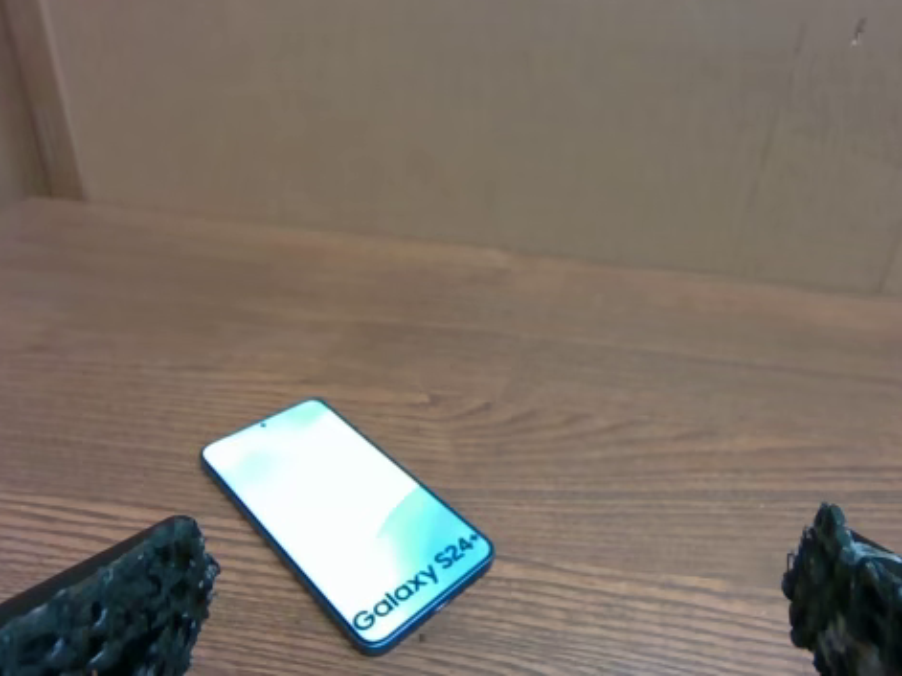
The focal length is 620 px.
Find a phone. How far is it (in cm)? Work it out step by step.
Pixel: (385, 552)
Edges: (284, 560), (398, 465)
Apparent span = sqrt((398 - 284)**2 + (560 - 465)**2) = 148 px
Actual span ~ 7.3 cm
Distance = focal length * actual span / apparent span = 620 * 7.3 / 148 = 30.6 cm
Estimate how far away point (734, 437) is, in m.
0.396
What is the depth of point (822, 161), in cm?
55.7
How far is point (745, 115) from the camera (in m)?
0.544
